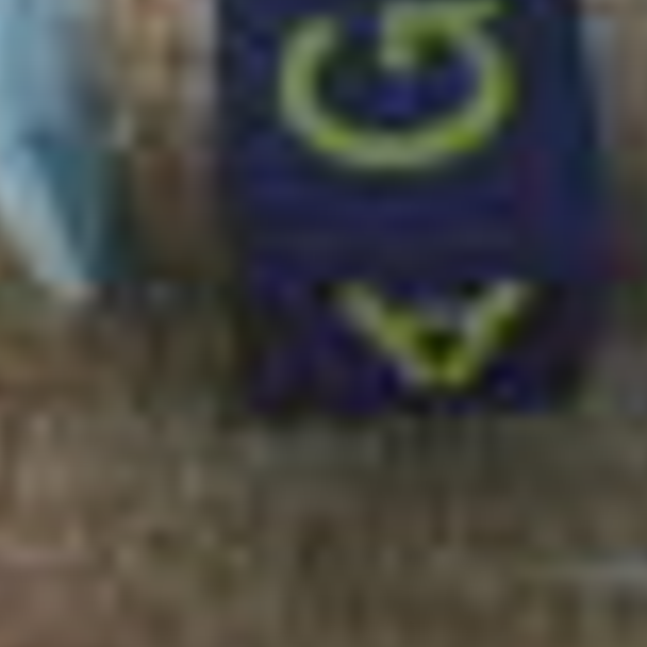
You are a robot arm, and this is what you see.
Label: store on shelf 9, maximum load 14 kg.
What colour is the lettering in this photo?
Yellowish green
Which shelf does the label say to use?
The label says to use shelf 9.
How far does the camera sit from pixel (572,588)?
Roughly 6.6 in.
I'd like the distance from the camera to the dark purple cube at (406,190).
Roughly 5.8 in.
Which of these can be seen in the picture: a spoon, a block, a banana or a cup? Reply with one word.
Block
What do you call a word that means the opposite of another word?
An antonym
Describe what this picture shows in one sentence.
A blurry close-up shows a dark purple-blue block with bright letters on it, resting on a speckled brown surface with part of a light blue object at the left edge.
Pixel (174,91) is it farther from camera than pixel (406,24)? Write 1 for yes and 0 for no.
1
